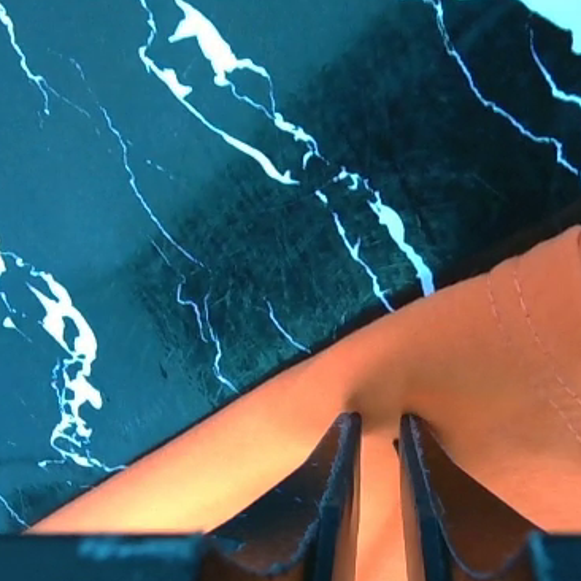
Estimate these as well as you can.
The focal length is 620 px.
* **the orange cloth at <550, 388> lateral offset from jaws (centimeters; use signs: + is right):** 3.6
